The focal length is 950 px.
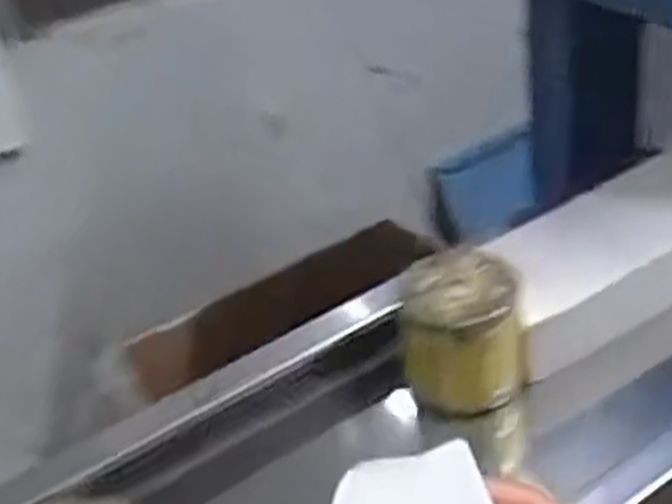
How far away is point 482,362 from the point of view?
2.311 ft

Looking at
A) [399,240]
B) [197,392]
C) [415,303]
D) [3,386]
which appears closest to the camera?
[415,303]

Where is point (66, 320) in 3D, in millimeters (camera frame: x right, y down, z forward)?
(-420, 109, 1526)

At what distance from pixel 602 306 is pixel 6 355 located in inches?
41.35

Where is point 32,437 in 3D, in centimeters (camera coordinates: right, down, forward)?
(-48.9, 30.2, 156.8)

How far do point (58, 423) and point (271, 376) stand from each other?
923 millimetres

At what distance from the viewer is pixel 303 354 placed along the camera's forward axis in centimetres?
75.5

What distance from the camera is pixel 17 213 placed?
1.493 meters

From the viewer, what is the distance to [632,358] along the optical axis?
77.1cm

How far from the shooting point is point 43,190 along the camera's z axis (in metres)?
1.569

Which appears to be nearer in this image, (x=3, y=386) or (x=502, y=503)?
(x=502, y=503)

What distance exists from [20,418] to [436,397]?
102.8cm

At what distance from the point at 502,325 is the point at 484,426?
9.3 cm

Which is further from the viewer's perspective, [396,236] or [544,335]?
[396,236]

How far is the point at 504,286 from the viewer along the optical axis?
27.71 inches

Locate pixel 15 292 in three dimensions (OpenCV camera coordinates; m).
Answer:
(-0.482, 0.064, 1.482)

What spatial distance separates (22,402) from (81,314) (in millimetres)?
171

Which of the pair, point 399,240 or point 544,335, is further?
point 399,240

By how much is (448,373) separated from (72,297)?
0.959 m

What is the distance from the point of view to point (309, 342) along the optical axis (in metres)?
0.765

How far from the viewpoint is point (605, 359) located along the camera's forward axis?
2.483 ft

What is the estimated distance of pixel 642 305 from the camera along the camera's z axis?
750 mm

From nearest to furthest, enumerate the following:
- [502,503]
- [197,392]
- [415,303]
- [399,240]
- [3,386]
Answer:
1. [502,503]
2. [415,303]
3. [197,392]
4. [399,240]
5. [3,386]
